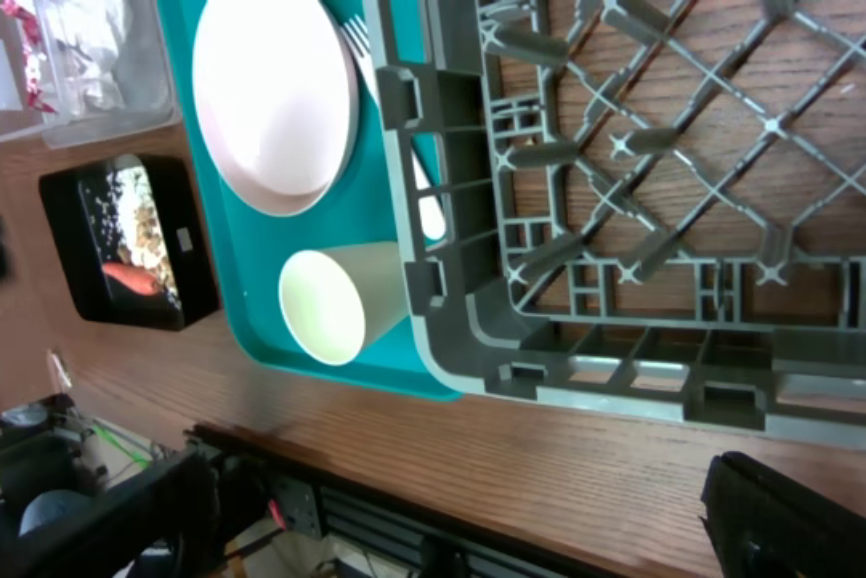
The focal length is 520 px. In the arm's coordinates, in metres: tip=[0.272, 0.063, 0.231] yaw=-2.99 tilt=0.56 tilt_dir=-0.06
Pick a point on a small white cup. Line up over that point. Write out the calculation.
Small white cup: pixel (342, 281)
Where the gripper would land: (649, 274)
Offset right in the picture ≈ -0.179 m
Offset up in the picture ≈ -0.034 m
Picture right, in the arm's axes = (cos(yaw), sin(yaw)) = (cos(-2.99), sin(-2.99)) = (-0.989, -0.151)
Picture up, in the arm's axes = (-sin(yaw), cos(yaw)) = (0.151, -0.989)
Move = offset right * picture right + offset up * picture up = -0.179 * (-0.989, -0.151) + (-0.034) * (0.151, -0.989) = (0.172, 0.061) m
New position = tip + move = (0.272, 0.063) + (0.172, 0.061) = (0.444, 0.124) m
Length of the move = sqrt(0.172^2 + 0.061^2) = 0.182 m
Lined up already (within 0.02 m)? 0.182 >= 0.02, so no
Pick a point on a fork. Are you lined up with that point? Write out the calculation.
Fork: pixel (353, 29)
Where the gripper would land: (649, 274)
Offset right in the picture ≈ -0.230 m
Offset up in the picture ≈ 0.120 m
Picture right, in the arm's axes = (cos(yaw), sin(yaw)) = (cos(-2.99), sin(-2.99)) = (-0.989, -0.151)
Picture up, in the arm's axes = (-sin(yaw), cos(yaw)) = (0.151, -0.989)
Move = offset right * picture right + offset up * picture up = -0.230 * (-0.989, -0.151) + 0.120 * (0.151, -0.989) = (0.246, -0.084) m
New position = tip + move = (0.272, 0.063) + (0.246, -0.084) = (0.518, -0.021) m
Length of the move = sqrt(0.246^2 + (-0.084)^2) = 0.260 m
Lined up (within 0.02 m)? 0.260 >= 0.02, so no
